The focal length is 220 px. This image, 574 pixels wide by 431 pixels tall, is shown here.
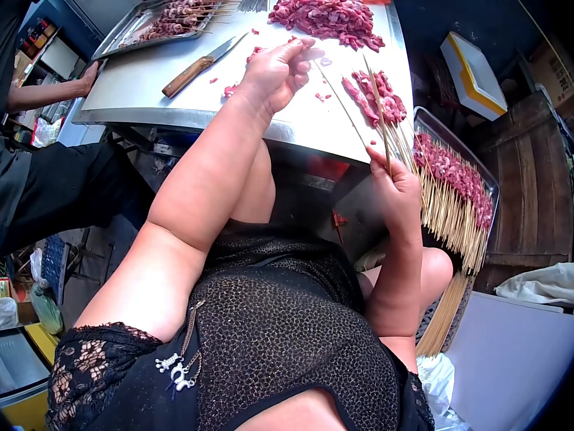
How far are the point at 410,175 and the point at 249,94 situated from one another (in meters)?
0.228

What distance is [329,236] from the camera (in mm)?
843

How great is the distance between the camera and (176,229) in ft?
0.765

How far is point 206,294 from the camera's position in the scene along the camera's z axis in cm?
21.7

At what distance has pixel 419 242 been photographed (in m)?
0.272

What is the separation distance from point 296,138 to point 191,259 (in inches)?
9.39

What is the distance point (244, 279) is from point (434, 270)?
0.343 meters

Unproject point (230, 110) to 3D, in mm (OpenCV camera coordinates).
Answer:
(-64, -122, 231)

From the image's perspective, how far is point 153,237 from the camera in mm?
213

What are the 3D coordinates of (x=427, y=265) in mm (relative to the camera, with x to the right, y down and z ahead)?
(261, 93, 342)

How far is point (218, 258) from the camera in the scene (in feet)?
1.106

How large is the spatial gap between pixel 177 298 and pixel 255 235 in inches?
8.18

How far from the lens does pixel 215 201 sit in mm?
249

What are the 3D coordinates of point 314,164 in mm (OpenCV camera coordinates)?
(94, -170, 728)

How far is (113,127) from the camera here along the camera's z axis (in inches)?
22.32

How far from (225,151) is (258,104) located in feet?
0.229

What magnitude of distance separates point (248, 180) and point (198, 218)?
8.8 cm

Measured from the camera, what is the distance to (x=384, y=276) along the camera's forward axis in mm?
315
